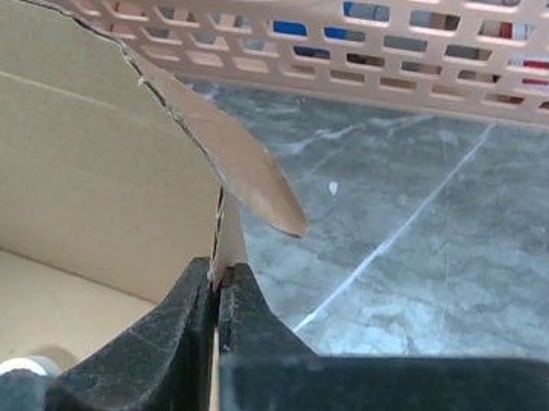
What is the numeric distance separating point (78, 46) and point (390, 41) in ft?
0.389

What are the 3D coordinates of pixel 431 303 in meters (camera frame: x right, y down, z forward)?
(0.066, 0.041, 0.257)

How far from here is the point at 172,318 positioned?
0.107 meters

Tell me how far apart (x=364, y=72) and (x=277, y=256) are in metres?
0.088

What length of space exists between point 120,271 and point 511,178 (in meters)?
0.170

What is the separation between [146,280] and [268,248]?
5.7 cm

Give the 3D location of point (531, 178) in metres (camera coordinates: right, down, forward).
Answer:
(0.109, -0.011, 0.258)

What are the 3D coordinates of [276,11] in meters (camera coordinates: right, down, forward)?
(0.000, -0.064, 0.196)

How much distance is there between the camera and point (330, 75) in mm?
254

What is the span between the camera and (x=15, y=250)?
0.273 m

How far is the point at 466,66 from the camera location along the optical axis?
210 mm

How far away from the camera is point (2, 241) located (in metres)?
0.267

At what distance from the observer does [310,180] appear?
27.1 centimetres

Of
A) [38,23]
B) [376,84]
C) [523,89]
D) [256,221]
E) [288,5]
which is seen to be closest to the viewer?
[38,23]

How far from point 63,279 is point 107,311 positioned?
0.087ft

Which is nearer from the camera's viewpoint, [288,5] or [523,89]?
[288,5]

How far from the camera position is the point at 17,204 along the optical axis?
0.713 feet

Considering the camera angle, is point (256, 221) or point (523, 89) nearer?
point (523, 89)

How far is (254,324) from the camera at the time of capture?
0.103 m

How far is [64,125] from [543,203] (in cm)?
19.7

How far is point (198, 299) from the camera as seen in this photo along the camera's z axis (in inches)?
4.69

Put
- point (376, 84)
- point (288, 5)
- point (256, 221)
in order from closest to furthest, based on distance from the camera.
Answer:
point (288, 5) < point (376, 84) < point (256, 221)

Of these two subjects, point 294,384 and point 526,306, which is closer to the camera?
point 294,384
